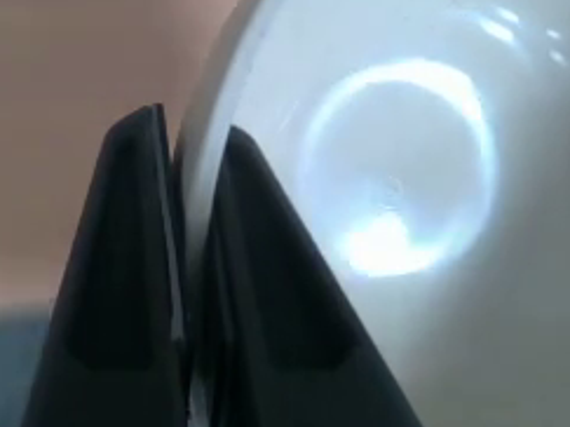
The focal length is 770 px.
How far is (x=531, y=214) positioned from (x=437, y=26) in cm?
5.1

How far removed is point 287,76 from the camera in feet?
0.52

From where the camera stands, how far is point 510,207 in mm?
195

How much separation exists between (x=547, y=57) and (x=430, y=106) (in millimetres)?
28

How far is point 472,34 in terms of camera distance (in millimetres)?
180

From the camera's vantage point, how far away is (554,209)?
19.6cm

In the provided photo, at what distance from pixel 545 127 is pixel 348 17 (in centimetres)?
6.0

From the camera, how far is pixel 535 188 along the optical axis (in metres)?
0.20

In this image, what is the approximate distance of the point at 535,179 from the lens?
0.20m

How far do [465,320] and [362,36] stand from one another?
0.07 metres

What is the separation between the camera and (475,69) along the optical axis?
0.18 metres

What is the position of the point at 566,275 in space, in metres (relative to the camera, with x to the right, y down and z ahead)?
(0.063, 0.014, 0.194)

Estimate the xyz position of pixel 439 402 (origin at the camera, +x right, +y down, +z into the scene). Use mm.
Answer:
(33, 41, 182)

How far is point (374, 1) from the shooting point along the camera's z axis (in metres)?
0.16

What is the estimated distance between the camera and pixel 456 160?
190mm

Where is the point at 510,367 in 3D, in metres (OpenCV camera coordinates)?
(0.049, 0.034, 0.187)
